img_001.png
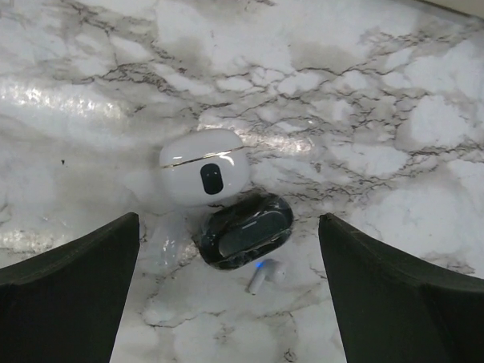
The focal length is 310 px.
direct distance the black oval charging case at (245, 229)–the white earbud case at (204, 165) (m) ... 0.048
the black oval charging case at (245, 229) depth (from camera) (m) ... 0.197
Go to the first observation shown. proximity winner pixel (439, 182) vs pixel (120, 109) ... pixel (120, 109)
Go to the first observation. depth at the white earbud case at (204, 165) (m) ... 0.185
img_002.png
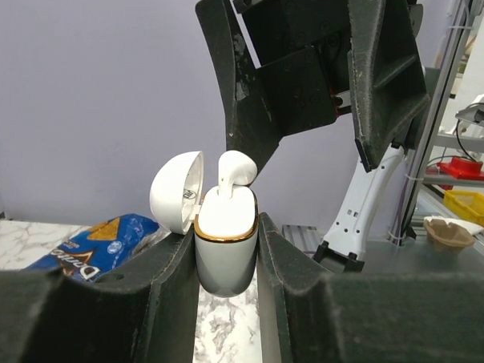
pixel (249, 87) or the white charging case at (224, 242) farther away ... pixel (249, 87)
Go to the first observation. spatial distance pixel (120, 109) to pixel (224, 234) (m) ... 0.099
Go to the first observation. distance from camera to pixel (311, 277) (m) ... 0.246
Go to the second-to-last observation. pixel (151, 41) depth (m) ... 0.190
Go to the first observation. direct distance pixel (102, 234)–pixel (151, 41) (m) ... 0.129
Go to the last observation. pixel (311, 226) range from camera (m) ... 0.848
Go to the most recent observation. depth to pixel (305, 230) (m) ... 0.837
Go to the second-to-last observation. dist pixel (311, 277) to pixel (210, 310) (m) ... 0.082
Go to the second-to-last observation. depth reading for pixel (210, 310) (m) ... 0.223
